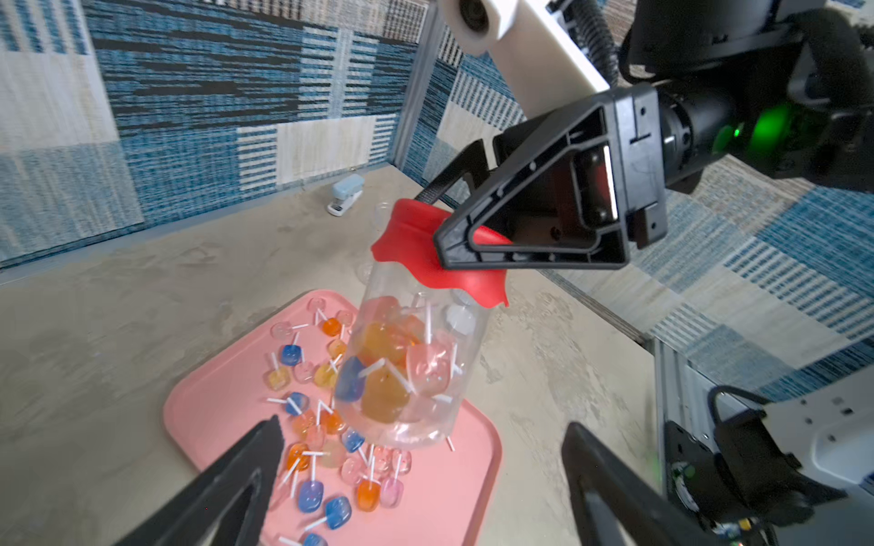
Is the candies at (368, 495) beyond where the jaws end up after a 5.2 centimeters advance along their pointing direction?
yep

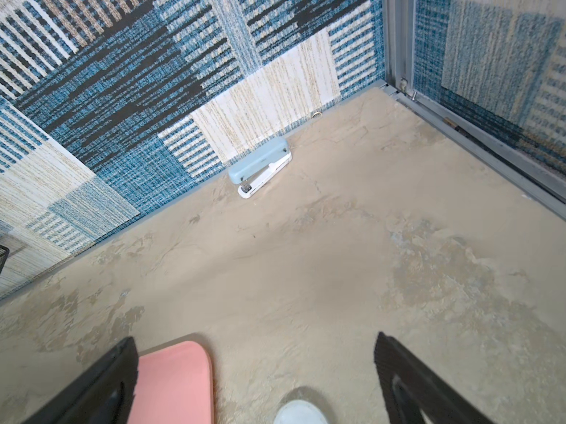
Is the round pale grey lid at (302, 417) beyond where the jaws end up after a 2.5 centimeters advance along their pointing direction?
yep

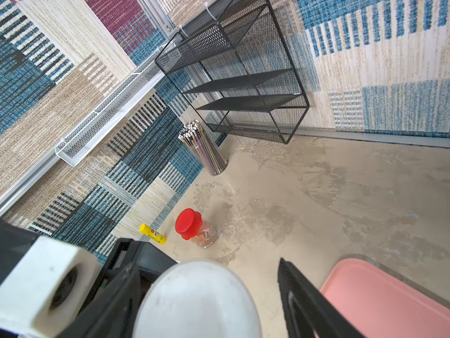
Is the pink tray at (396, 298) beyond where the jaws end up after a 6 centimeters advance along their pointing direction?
yep

